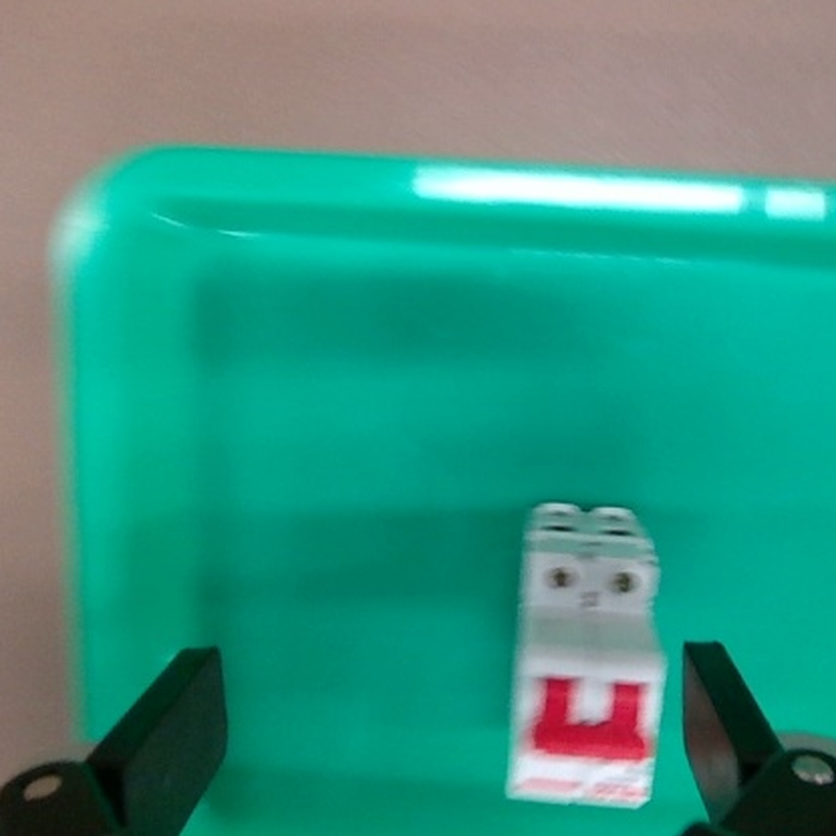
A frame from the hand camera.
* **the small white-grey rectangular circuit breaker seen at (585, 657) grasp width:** 0.038 m.
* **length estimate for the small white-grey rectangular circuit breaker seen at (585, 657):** 0.087 m.
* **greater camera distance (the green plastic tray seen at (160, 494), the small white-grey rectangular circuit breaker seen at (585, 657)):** The green plastic tray.
